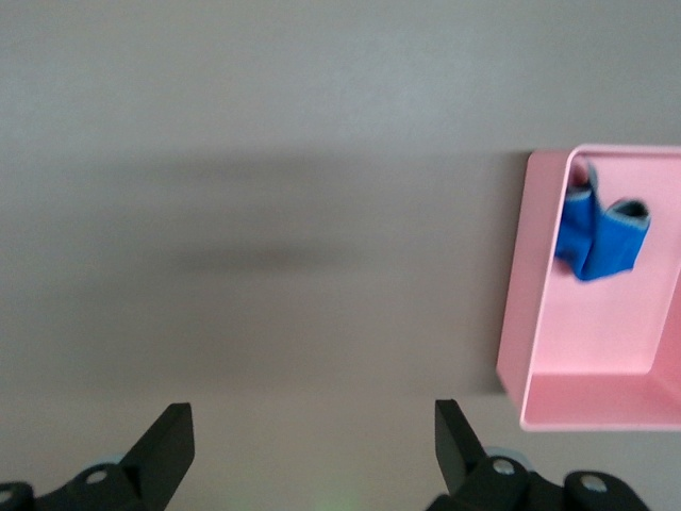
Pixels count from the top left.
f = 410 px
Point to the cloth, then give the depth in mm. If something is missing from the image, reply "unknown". column 602, row 240, 448 millimeters
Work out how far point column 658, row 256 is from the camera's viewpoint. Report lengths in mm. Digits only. 523
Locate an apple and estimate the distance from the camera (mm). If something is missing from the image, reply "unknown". unknown
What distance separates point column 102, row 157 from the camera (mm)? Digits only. 471
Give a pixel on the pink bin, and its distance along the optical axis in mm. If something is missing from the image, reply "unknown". column 596, row 362, 569 millimeters
